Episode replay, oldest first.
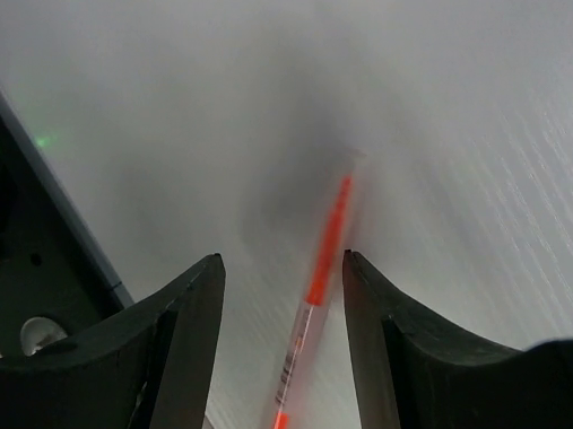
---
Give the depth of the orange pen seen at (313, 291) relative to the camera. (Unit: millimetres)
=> 161 mm
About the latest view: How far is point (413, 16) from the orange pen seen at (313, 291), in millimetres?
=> 96 mm
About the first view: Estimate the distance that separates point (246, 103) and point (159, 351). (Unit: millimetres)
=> 93 mm
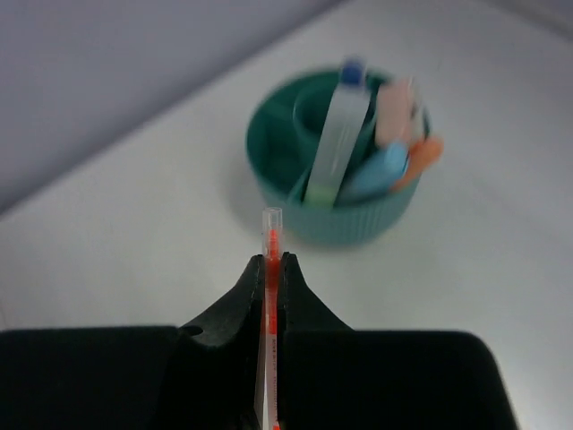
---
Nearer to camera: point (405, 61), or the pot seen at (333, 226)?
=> the pot seen at (333, 226)
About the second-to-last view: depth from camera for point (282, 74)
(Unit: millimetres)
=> 144 mm
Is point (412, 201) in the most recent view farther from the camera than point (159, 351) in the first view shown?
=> yep
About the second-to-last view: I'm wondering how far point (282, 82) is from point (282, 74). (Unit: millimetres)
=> 3 mm
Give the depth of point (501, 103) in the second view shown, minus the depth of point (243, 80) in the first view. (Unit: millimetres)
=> 242 mm
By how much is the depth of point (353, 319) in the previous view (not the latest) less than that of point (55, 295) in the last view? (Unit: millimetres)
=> 233 mm
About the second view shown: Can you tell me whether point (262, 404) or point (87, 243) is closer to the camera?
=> point (262, 404)
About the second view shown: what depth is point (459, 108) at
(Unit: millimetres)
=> 397 mm
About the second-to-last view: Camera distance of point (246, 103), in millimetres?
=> 152 mm
